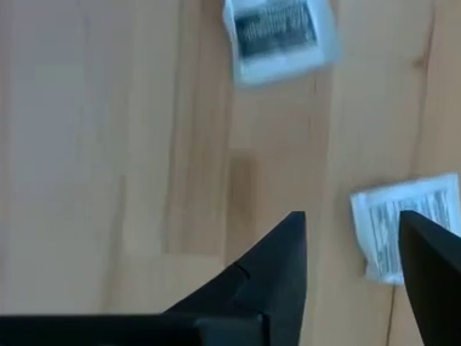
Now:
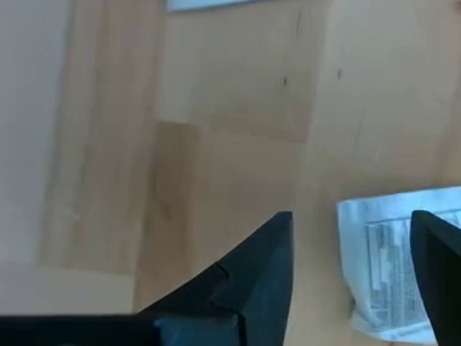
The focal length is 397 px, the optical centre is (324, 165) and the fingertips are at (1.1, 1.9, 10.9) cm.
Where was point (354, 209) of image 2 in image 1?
[362, 199]
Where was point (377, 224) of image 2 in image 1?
[377, 207]
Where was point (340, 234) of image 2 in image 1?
[354, 216]
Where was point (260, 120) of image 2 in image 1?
[296, 146]
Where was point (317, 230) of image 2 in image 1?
[338, 214]
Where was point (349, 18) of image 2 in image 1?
[346, 80]
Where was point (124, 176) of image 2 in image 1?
[212, 189]
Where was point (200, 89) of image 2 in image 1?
[257, 131]
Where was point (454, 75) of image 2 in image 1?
[415, 108]
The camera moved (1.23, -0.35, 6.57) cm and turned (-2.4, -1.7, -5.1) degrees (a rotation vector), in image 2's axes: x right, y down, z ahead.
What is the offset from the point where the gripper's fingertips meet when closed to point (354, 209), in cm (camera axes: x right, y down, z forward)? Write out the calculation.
In image 1: (362, 199)
Lens distortion: small
Corrected for the turn = (362, 199) rotated by (2.4, 1.7, 5.1) degrees = (371, 186)
Disparity in y = 186 - 209 = -23 px
Pixels from centre = 186 - 165 = 21 px
Depth = (focal length * move down - pixels from centre * move ahead) / disparity = (397 * (-0.35) - 21 * 6.57) / (-23) = (-138.95 - 137.97) / (-23) = -276.92 / (-23) = 12.0 cm
Right of the camera = (x - centre x) * depth / focal length = (354 - 324) * 12.0 / 397 = 0.9 cm
Down from the camera = (y - centre y) * depth / focal length = (209 - 165) * 12.0 / 397 = 1.3 cm
From the fingertips = (right, down, depth) - fingertips = (0.9, 1.3, 12.0) - (1.1, 1.9, 10.9) = (-0.2, -0.6, 1.1) cm
Between the fingers? maybe
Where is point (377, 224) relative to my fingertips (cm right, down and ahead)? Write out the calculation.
In image 1: (377, 207)
Lens distortion: small
Corrected for the turn = (377, 207) rotated by (2.4, 1.7, 5.1) degrees = (386, 195)
Disparity in y = 195 - 224 = -29 px
Pixels from centre = 195 - 165 = 30 px
Depth = (focal length * move down - pixels from centre * move ahead) / disparity = (397 * (-0.35) - 30 * 6.57) / (-29) = (-138.95 - 197.1) / (-29) = -336.05 / (-29) = 11.6 cm
Right of the camera = (x - centre x) * depth / focal length = (377 - 324) * 11.6 / 397 = 1.5 cm
Down from the camera = (y - centre y) * depth / focal length = (224 - 165) * 11.6 / 397 = 1.7 cm
From the fingertips = (right, down, depth) - fingertips = (1.5, 1.7, 11.6) - (1.1, 1.9, 10.9) = (0.4, -0.2, 0.7) cm
Between the fingers? maybe
